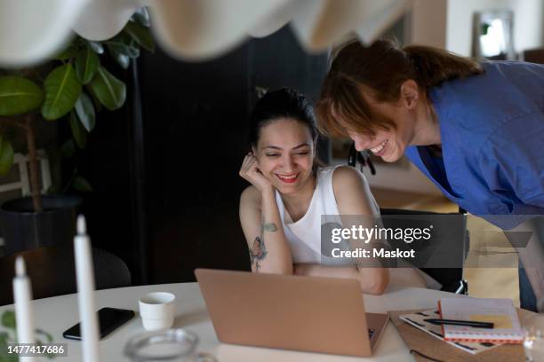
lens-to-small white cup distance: 1.80 m
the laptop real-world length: 0.30 m
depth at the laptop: 1.67 m
